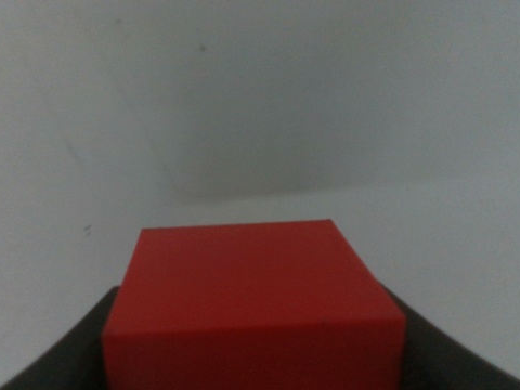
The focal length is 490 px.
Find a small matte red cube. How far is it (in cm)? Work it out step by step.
Pixel: (254, 307)
Opposite edges: (114, 304), (394, 304)
Apparent span = 394 - 114 = 280 px
True span ≈ 5.7 cm
Distance = focal length * true span / apparent span = 490 * 5.7 / 280 = 10.0 cm
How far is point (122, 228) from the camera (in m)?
0.18
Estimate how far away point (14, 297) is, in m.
0.18
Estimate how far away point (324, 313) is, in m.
0.10
